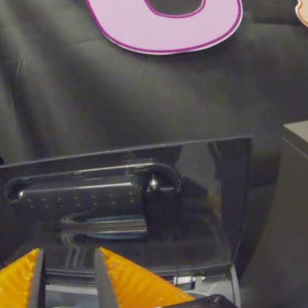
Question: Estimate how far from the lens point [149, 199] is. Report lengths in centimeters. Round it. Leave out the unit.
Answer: 25

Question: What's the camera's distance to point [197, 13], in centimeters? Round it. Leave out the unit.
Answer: 34

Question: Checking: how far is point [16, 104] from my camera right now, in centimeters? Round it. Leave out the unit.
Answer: 39

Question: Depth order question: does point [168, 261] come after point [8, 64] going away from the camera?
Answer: No

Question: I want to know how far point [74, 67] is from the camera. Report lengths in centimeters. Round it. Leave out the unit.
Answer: 39

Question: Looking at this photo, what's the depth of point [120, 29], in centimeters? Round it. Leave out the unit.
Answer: 36

